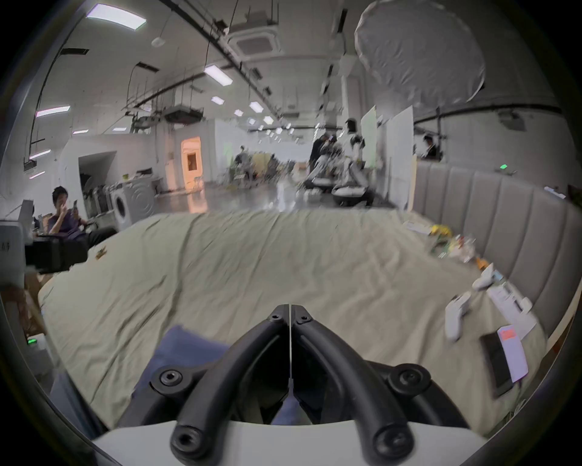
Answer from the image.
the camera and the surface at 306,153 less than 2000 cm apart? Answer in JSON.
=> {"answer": true}
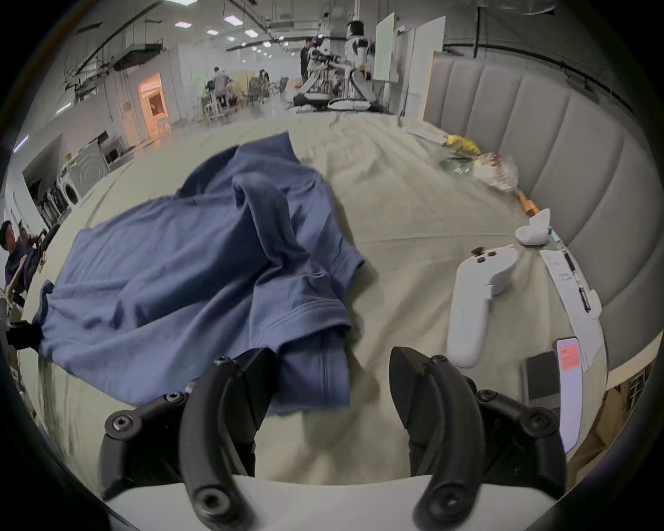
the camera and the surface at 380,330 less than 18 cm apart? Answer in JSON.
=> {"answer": true}
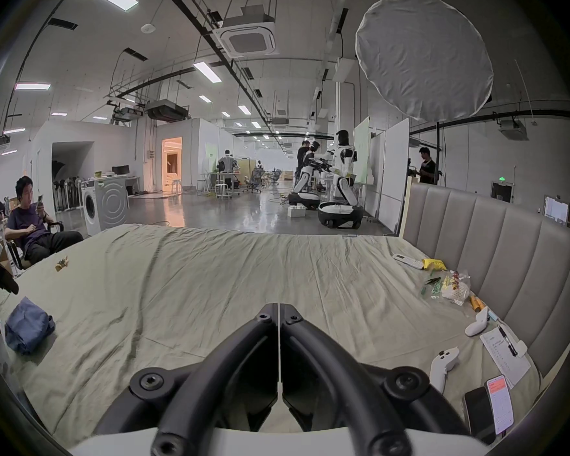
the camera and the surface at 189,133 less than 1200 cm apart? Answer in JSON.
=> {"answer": true}
